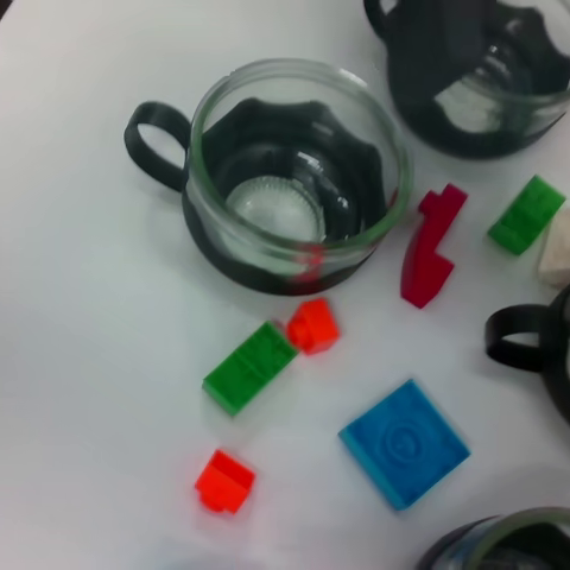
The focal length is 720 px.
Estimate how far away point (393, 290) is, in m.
0.28
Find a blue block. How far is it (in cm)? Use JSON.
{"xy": [403, 443], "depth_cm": 24.6}
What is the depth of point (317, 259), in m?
0.23
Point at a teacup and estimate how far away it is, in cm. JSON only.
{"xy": [296, 191], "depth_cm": 28.3}
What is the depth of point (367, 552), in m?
0.24
